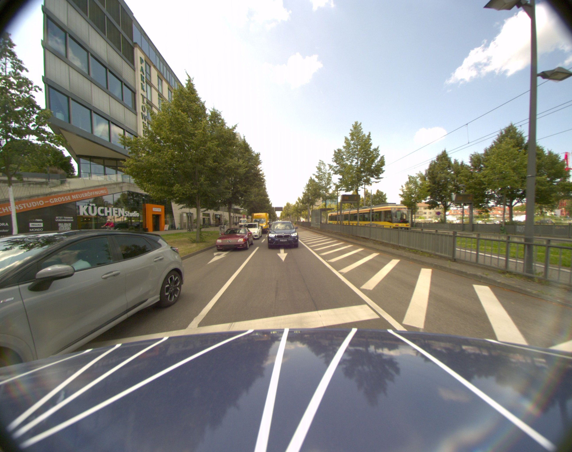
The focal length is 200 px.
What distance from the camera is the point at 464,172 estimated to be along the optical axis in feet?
94.2

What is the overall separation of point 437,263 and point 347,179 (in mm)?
8498

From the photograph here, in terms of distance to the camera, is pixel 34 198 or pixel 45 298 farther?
pixel 34 198

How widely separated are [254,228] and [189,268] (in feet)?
36.7

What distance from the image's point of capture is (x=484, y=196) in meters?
28.2

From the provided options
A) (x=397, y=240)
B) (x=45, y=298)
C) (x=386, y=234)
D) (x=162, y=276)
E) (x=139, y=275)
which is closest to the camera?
(x=45, y=298)

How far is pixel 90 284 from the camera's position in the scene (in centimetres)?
244

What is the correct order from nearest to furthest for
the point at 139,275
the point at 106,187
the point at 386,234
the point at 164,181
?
the point at 139,275, the point at 386,234, the point at 164,181, the point at 106,187

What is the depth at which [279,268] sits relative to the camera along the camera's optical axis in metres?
7.21

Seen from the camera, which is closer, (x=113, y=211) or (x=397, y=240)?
(x=397, y=240)

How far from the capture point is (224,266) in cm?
807

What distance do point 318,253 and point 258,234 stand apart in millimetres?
9210

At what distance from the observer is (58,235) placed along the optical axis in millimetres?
17582

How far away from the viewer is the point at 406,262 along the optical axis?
7309 millimetres

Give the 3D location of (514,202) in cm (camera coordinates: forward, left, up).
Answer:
(2510, -2841, 315)

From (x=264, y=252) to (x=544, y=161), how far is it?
32.2 m

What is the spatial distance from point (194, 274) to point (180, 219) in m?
35.8

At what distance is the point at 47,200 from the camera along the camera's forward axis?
16.8 metres

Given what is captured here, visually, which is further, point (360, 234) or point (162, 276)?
point (360, 234)

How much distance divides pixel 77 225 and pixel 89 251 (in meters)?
24.1

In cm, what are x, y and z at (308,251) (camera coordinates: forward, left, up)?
(1081, -114, -128)

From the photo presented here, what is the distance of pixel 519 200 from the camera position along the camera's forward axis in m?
24.8

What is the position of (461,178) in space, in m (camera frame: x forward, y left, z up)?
(30.95, -26.88, 7.69)
